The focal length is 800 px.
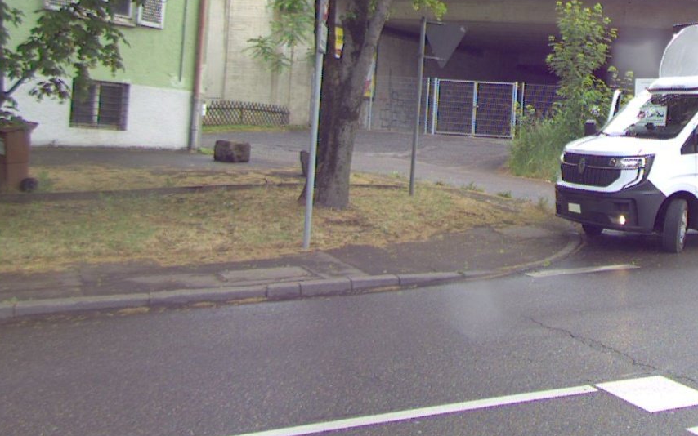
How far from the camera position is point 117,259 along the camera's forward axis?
880 cm

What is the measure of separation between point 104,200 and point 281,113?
21856 mm

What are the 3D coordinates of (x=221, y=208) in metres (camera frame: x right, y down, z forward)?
(-1.62, -0.13, 11.10)

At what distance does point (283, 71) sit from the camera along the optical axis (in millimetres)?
32783

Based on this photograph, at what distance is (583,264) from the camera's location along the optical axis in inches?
351

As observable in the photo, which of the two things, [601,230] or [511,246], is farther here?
[601,230]

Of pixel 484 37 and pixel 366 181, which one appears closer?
pixel 366 181

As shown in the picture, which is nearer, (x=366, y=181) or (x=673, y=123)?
(x=673, y=123)

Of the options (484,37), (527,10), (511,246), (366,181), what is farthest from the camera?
(484,37)

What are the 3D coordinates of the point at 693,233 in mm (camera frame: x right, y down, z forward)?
(4900, 254, 10978)

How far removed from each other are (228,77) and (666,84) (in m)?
24.7

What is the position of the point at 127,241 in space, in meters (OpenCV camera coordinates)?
(-2.38, 0.22, 9.52)

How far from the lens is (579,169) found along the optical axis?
415 inches

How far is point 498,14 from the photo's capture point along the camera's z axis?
3215 cm

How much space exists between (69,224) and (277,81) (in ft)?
76.8

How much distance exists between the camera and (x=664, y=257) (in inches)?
385

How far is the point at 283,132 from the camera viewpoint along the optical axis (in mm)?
26523

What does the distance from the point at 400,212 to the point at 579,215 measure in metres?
2.44

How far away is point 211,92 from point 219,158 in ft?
60.0

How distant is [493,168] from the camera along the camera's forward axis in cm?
2051

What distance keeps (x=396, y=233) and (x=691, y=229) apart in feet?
15.5

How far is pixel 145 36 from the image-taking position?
18132 mm

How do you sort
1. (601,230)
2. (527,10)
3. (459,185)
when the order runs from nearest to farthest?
(601,230)
(459,185)
(527,10)
